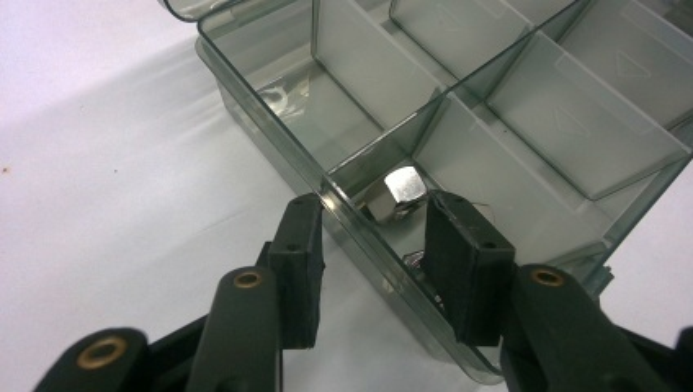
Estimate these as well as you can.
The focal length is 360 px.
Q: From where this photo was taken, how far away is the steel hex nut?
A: ~4.6in.
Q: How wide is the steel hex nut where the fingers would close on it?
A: ~0.8in.
